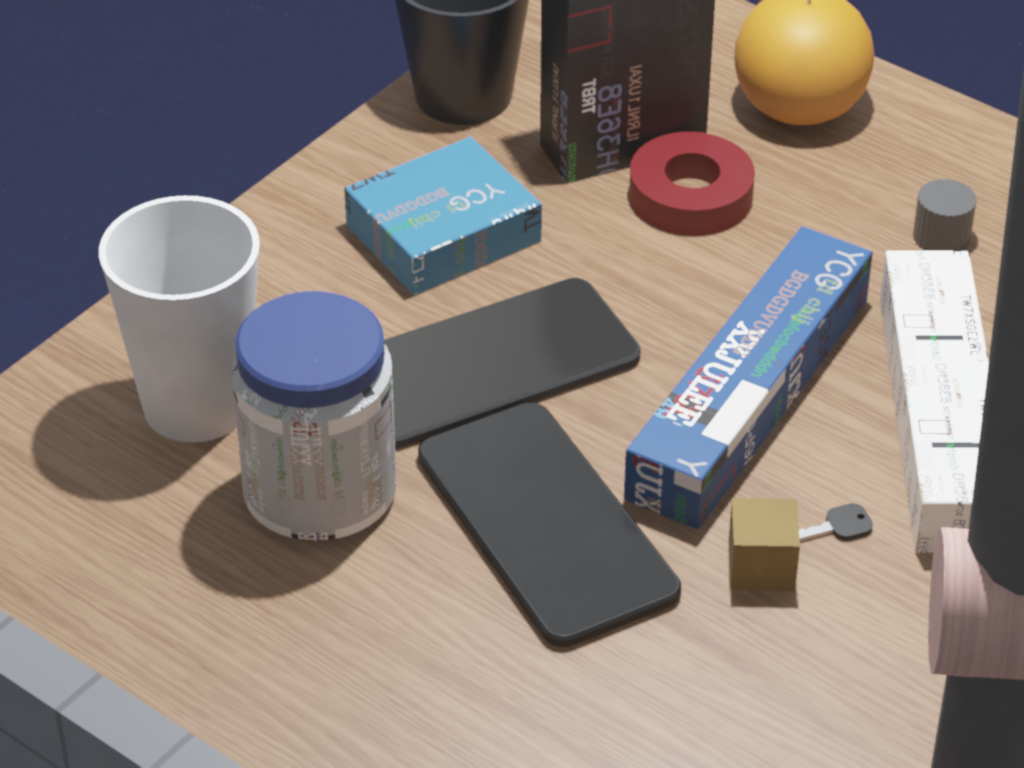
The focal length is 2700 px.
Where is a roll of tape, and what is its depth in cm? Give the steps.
Location: (686, 202)
Edge pixels: (629, 184), (753, 184)
Span in pixels = 753 - 629 = 124 px
Physical span ≈ 7.0 cm
Distance from the camera = focal length · physical span / span in pixels = 2700 · 7.0 / 124 = 152.4 cm
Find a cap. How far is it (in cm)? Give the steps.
Location: (944, 216)
Edge pixels: (940, 250), (949, 180)
Span in pixels = √((949 - 940)² + (250 - 180)²) = 71 px
Physical span ≈ 4.0 cm
Distance from the camera = focal length · physical span / span in pixels = 2700 · 4.0 / 71 = 152.1 cm
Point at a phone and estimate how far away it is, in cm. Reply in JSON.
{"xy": [549, 524], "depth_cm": 134.9}
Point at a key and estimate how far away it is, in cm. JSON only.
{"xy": [842, 524], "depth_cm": 135.5}
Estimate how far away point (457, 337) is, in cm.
145.0
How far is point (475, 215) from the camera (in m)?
1.493
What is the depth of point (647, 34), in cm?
150.8
